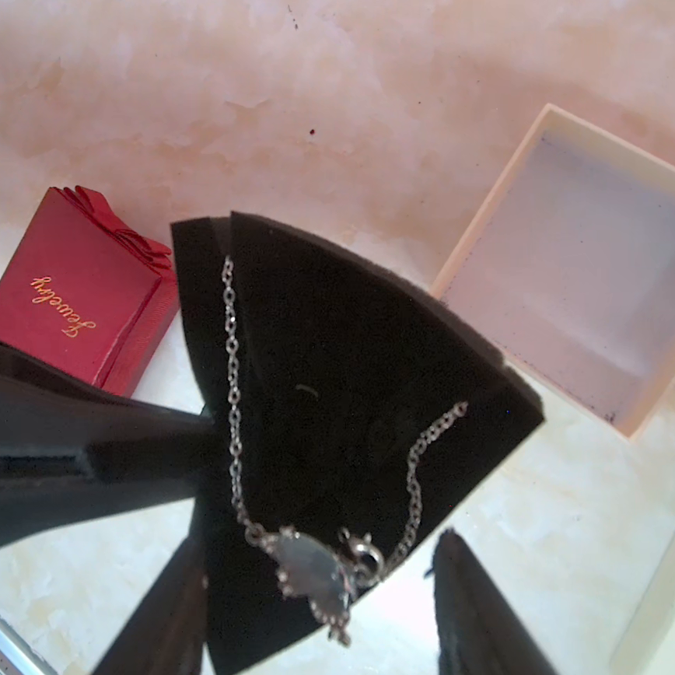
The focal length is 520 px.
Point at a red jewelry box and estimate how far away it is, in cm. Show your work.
Pixel: (81, 307)
Edges: (16, 250), (165, 328)
Size in pixels = √((165 - 16)² + (328 - 250)²) = 168 px
True size ≈ 8.7 cm
Depth = focal length × true size / size in pixels = 520 × 8.7 / 168 = 26.9 cm
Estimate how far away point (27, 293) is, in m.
0.26
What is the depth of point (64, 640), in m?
0.28
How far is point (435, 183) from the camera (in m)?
0.24
